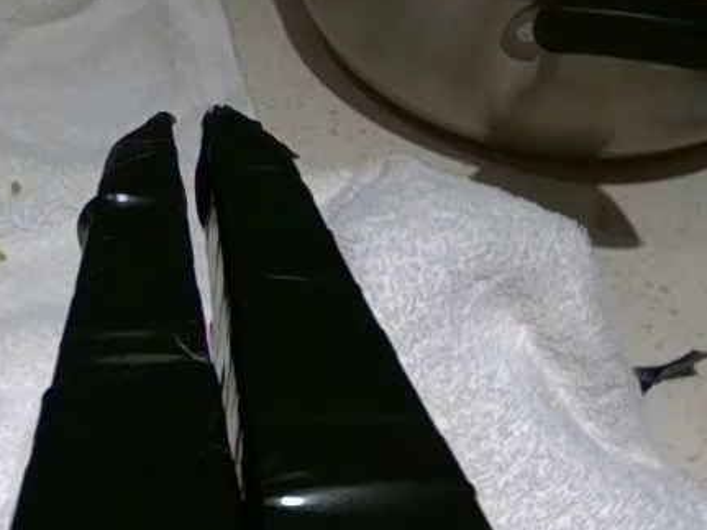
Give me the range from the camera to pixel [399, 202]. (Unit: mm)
It's about 331 mm away.

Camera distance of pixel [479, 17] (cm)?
Somewhere near 41.6 cm.

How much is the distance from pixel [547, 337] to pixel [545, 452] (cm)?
Approximately 3.5 cm.

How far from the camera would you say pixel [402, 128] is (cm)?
48.4 cm or so.

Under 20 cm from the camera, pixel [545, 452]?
Nope.

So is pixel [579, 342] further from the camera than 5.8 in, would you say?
Yep.

